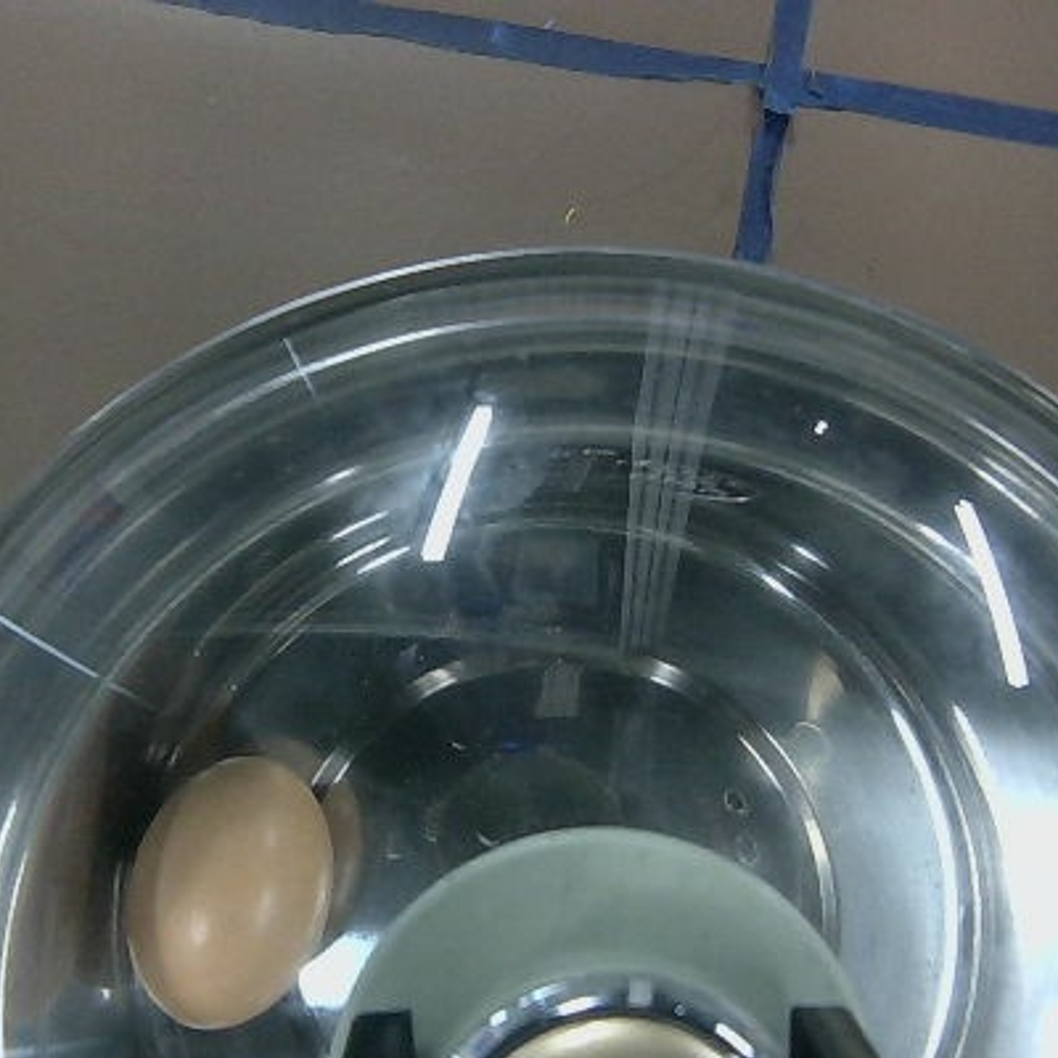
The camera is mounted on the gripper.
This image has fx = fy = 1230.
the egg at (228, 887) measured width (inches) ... 1.7
